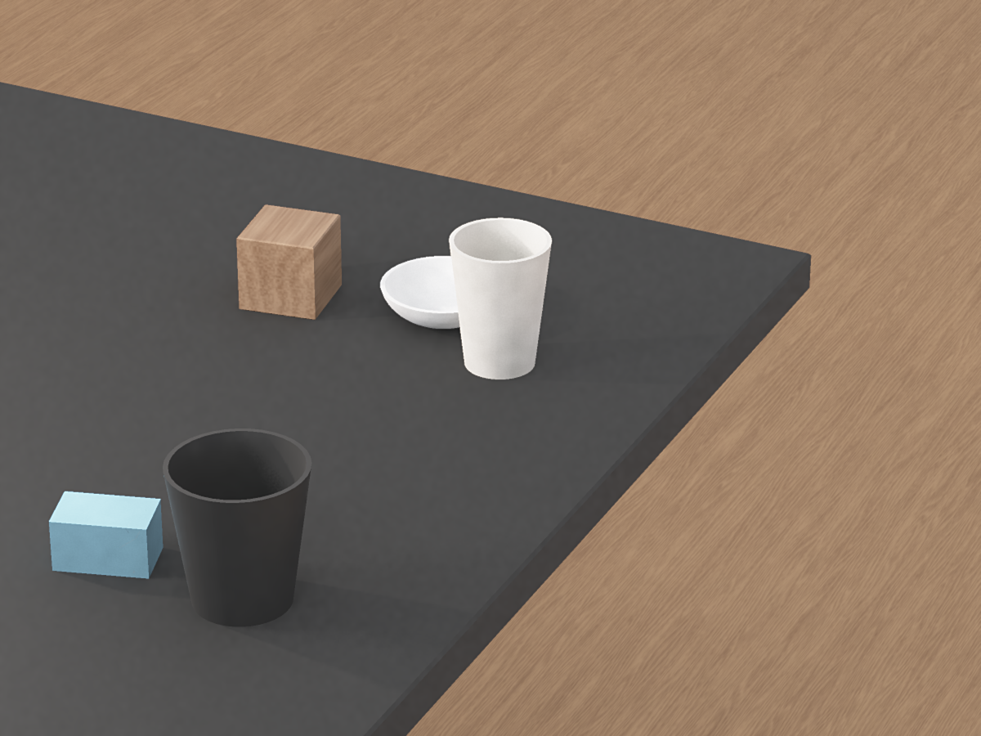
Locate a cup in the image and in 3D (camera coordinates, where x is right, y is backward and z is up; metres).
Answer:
(239, 521), at (-0.141, -1.810, -0.086)

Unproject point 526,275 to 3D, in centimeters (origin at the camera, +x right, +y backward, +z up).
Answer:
(2.3, -207.9, 6.0)

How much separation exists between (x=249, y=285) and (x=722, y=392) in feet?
5.066

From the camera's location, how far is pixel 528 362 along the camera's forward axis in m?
2.123

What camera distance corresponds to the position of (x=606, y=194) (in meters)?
4.141

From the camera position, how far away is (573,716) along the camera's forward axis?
10.180 ft

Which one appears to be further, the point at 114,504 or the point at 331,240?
the point at 331,240

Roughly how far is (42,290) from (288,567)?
0.459m

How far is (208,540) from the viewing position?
182.3 cm

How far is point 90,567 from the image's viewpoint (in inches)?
74.97

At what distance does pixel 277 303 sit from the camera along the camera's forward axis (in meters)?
2.195

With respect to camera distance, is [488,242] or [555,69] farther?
[555,69]

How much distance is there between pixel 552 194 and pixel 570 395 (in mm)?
2054

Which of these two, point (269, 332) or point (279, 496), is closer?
point (279, 496)

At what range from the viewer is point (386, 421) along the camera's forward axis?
207.0 centimetres

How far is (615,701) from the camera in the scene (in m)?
3.126

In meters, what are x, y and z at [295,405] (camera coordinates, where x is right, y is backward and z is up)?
(-0.126, -2.089, -0.024)

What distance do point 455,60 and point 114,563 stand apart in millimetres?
2690
